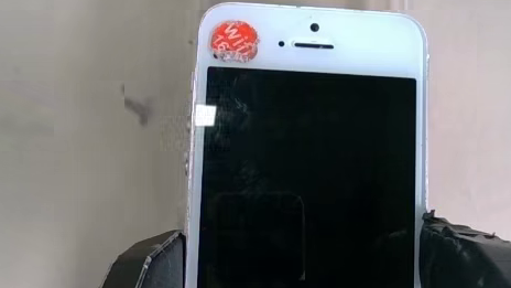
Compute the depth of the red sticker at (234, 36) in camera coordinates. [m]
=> roughly 0.102 m
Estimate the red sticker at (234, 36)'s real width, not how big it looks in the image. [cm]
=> roughly 1.1 cm
